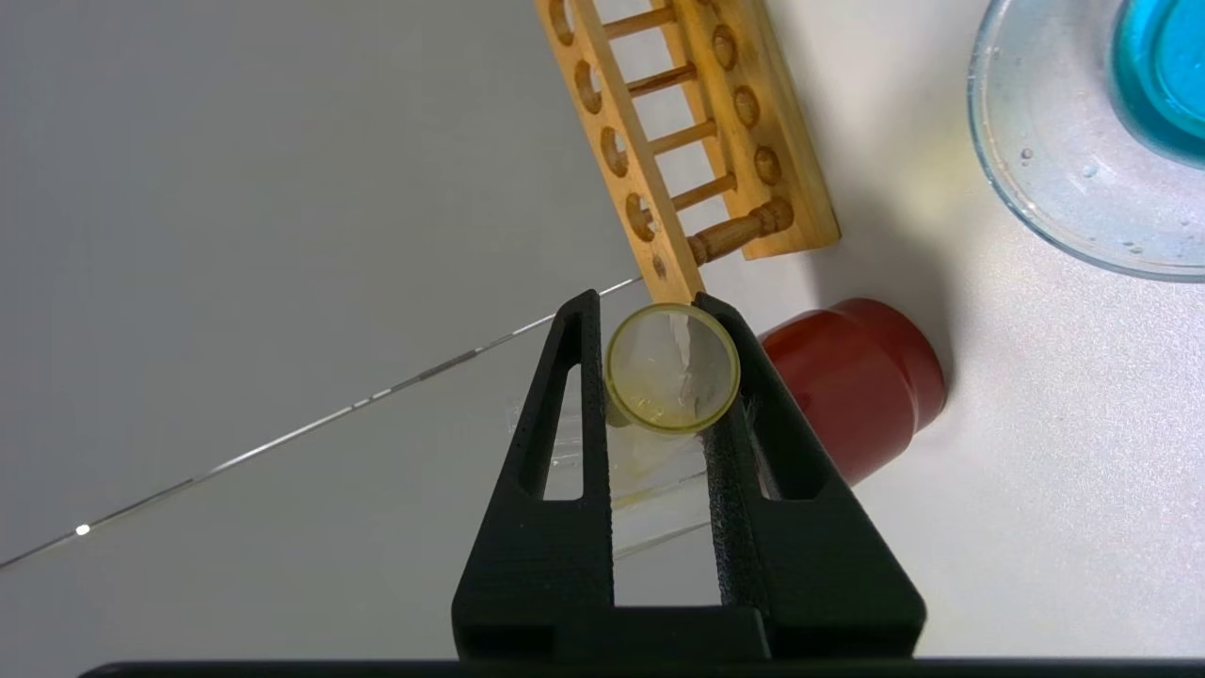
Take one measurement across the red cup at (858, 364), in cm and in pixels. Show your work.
Actual size: about 6.7 cm
Opposite edges: (824, 310), (907, 444)
Apparent size = sqrt((907 - 824)^2 + (444 - 310)^2) = 158 px
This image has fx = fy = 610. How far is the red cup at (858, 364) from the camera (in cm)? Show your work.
Distance from the camera = focal length * actual size / apparent size = 610 * 6.7 / 158 = 25.9 cm
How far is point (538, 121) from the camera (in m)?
0.46
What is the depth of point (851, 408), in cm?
24.5
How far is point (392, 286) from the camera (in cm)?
42.5
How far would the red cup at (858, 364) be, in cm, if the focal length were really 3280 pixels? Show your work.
Distance from the camera = focal length * actual size / apparent size = 3280 * 6.7 / 158 = 139.1 cm
